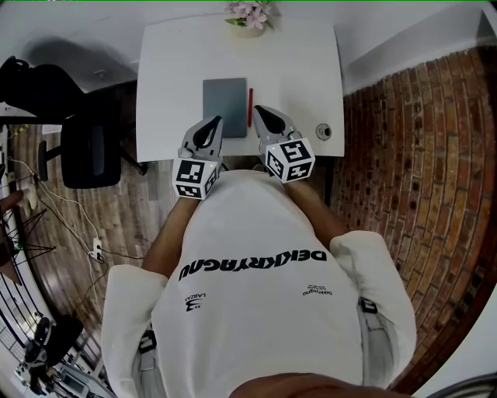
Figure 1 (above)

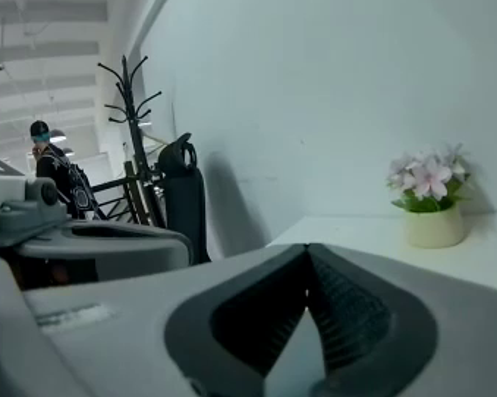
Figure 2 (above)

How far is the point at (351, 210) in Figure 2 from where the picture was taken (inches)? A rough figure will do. Around 26 in.
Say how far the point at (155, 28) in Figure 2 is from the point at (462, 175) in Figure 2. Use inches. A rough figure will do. The distance is about 83 in.
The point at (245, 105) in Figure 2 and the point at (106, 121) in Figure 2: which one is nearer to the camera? That's the point at (245, 105) in Figure 2.
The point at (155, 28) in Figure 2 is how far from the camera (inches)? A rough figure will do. I'd say 57 in.
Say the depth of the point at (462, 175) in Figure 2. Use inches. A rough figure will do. Somewhere near 12 in.
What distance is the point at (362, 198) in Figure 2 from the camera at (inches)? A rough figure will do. Roughly 24 in from the viewpoint.
